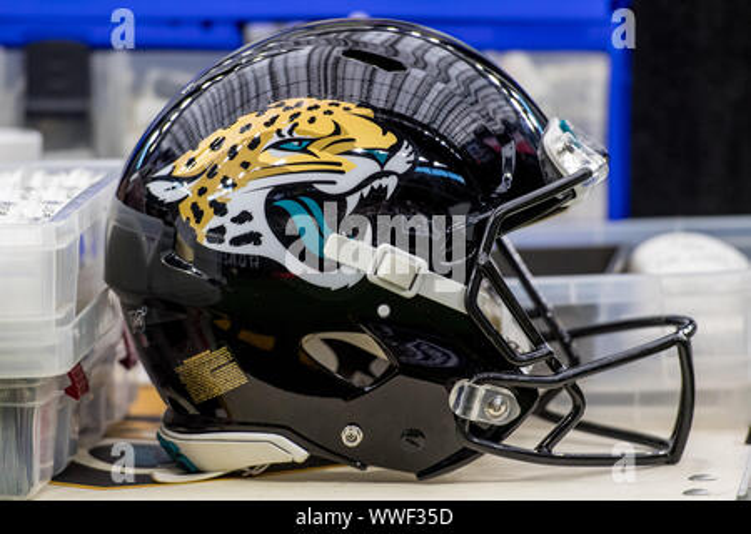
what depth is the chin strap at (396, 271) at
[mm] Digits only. 1017
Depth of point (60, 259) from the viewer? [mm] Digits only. 1033
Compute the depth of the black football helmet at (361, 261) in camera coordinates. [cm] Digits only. 101.9
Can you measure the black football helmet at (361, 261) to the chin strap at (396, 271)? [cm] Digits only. 2.1
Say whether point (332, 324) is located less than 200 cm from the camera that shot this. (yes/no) Yes.
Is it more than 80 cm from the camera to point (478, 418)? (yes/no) Yes.
